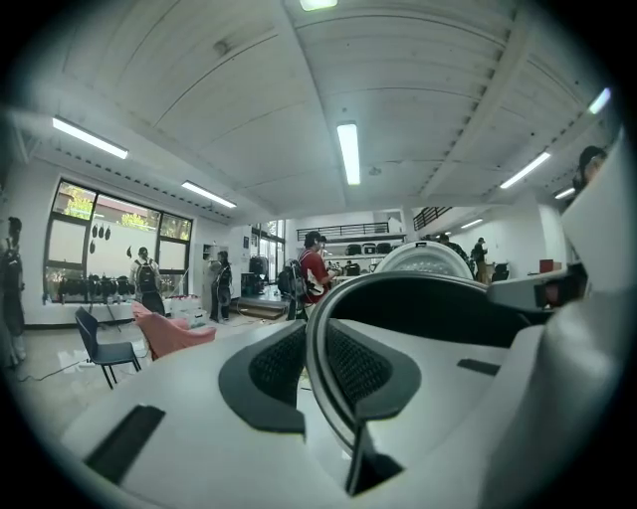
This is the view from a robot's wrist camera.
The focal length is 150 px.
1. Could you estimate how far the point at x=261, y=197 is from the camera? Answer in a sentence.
Looking through the camera, the point at x=261, y=197 is about 3.35 meters away.
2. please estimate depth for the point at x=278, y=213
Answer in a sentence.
The depth of the point at x=278, y=213 is 4.12 meters.
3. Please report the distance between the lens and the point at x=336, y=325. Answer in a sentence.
From the lens, the point at x=336, y=325 is about 0.10 meters away.
